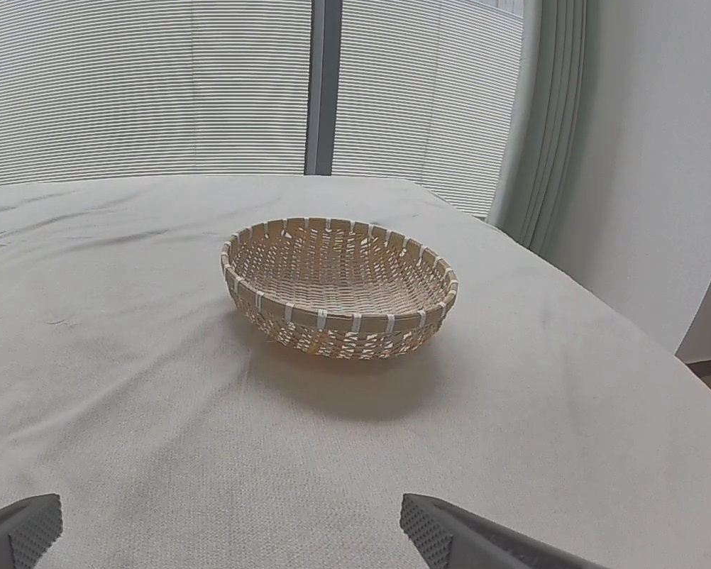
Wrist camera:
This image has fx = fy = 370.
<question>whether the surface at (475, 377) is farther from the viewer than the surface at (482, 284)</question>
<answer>no</answer>
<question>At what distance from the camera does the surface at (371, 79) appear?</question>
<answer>Roughly 136.1 cm from the viewpoint.</answer>
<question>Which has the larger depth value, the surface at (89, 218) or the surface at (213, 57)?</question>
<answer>The surface at (213, 57) is further away.</answer>
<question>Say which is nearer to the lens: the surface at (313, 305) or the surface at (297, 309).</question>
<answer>The surface at (297, 309).</answer>
